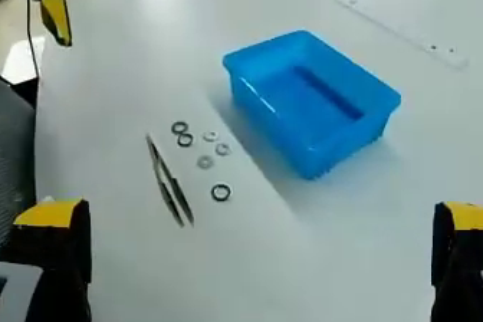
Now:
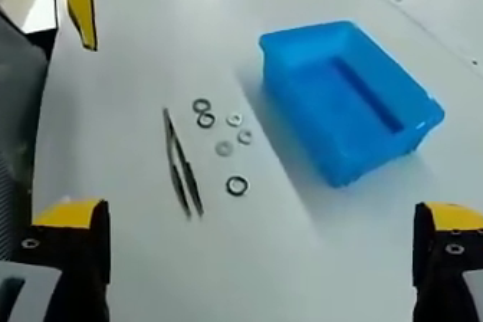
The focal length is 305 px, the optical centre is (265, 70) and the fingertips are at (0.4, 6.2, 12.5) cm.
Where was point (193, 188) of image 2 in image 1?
[182, 200]
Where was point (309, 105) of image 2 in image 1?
[276, 111]
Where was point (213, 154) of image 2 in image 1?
[196, 168]
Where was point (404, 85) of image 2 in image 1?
[361, 79]
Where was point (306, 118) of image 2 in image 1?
[273, 123]
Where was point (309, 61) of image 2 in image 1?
[272, 72]
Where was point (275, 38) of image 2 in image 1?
[237, 56]
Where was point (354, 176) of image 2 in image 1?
[325, 167]
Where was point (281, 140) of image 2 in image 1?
[255, 147]
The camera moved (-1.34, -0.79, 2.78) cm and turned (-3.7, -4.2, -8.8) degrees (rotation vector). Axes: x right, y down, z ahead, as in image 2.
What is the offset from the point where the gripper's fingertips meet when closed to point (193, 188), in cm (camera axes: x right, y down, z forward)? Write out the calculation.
In image 1: (182, 200)
Lens distortion: too large to triangulate
Depth by eye ≈ 23.2 cm
Right of the camera ≈ -5.9 cm
Down from the camera ≈ 9.7 cm
From the fingertips = (right, down, depth) - fingertips = (-5.9, 9.7, 23.2) - (0.4, 6.2, 12.5) = (-6.3, 3.5, 10.7) cm
Between the fingers? no
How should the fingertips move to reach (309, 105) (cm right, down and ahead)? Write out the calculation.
In image 1: (276, 111)
Lens distortion: too large to triangulate
Depth by eye ≈ 24.5 cm
Right of the camera = (x - centre x) × depth / focal length = (309 - 265) × 24.5 / 305 = 3.5 cm
Down from the camera = (y - centre y) × depth / focal length = (105 - 70) × 24.5 / 305 = 2.8 cm
From the fingertips = (right, down, depth) - fingertips = (3.5, 2.8, 24.5) - (0.4, 6.2, 12.5) = (3.1, -3.4, 12.0) cm
Between the fingers? no
